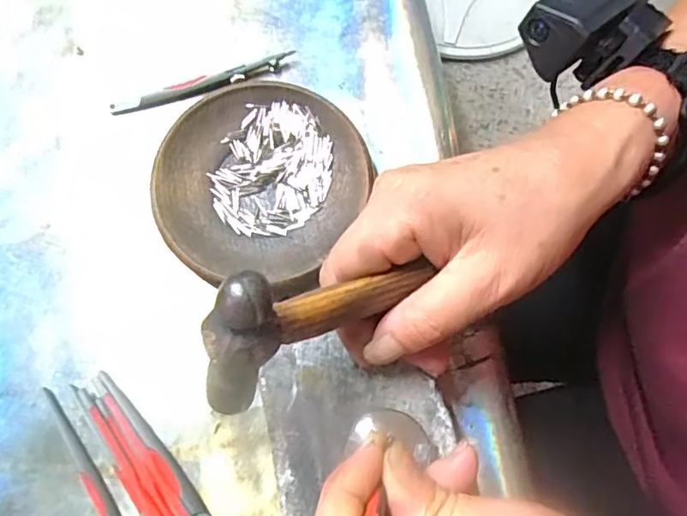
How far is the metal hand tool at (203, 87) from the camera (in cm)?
32.4
